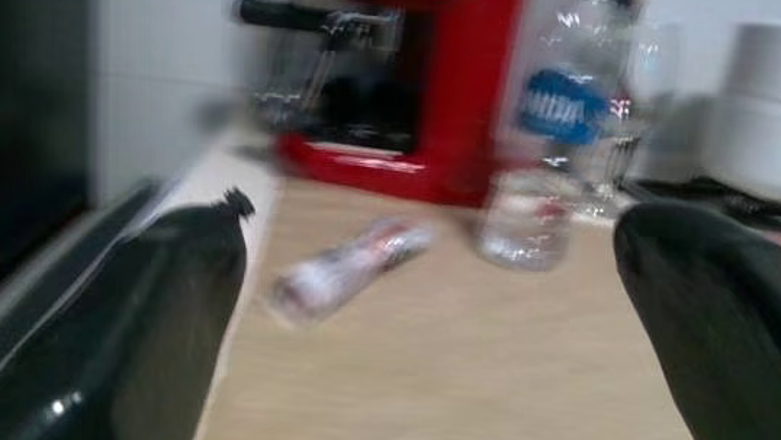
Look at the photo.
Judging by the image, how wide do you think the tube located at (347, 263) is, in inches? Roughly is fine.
Best guess: 1 inch.

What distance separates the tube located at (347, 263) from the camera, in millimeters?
It's about 346 millimeters away.

